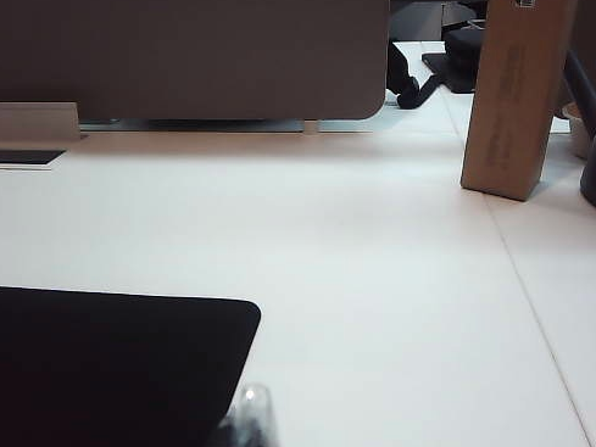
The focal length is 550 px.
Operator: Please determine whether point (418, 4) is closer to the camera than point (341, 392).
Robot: Nope
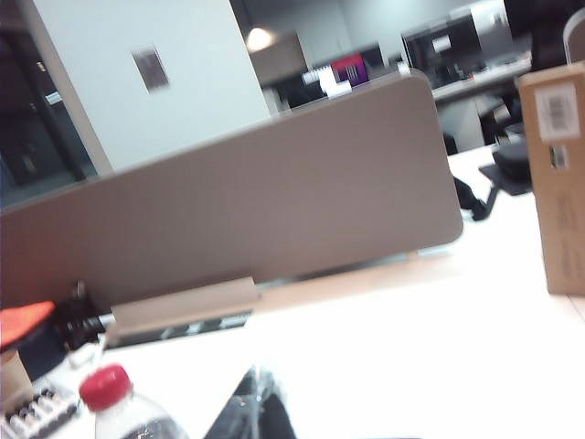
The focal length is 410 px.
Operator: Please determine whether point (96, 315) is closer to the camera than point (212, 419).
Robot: Nope
